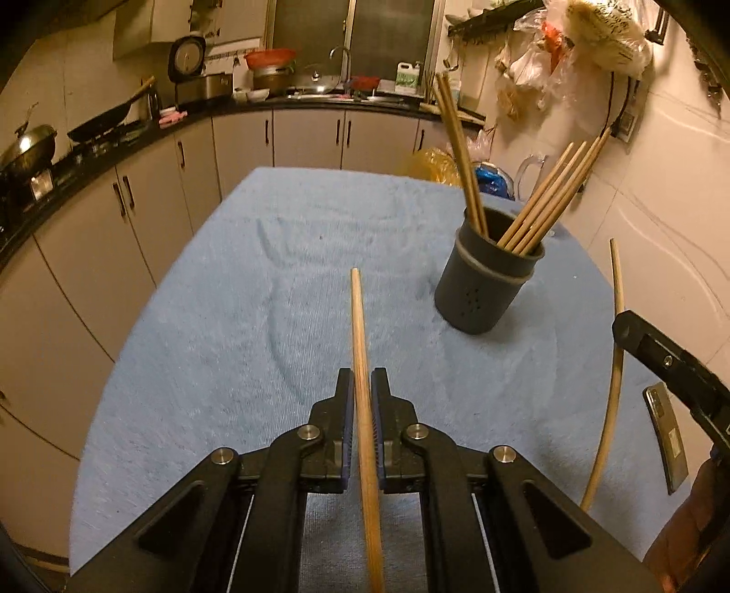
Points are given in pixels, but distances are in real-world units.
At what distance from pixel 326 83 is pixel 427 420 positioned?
200.7 centimetres

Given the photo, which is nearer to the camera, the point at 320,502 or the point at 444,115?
the point at 320,502

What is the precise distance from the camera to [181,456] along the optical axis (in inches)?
5.77

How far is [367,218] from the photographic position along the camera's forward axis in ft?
1.297

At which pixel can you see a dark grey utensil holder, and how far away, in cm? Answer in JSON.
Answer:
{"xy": [483, 287], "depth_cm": 22.4}

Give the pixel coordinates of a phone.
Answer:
(666,438)

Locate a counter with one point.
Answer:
(136, 136)

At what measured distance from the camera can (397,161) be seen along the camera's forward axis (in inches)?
52.10

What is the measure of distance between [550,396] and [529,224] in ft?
0.544

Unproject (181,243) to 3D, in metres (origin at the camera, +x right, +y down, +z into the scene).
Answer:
(-0.867, -0.289, 1.118)

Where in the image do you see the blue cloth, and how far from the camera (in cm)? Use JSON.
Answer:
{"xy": [256, 292], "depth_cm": 26.7}

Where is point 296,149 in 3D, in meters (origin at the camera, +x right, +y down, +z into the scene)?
(-0.344, -0.804, 1.275)

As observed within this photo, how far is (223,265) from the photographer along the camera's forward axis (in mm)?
289

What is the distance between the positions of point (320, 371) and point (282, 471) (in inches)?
6.08

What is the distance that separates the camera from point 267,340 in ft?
0.754

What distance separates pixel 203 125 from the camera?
103.8 centimetres

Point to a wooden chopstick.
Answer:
[358, 329]

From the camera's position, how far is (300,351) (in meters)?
0.227

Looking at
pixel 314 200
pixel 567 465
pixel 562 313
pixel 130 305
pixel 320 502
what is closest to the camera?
pixel 320 502

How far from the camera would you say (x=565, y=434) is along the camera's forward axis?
18.8 centimetres

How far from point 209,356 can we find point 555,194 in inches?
13.33

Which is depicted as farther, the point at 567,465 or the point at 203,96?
the point at 203,96
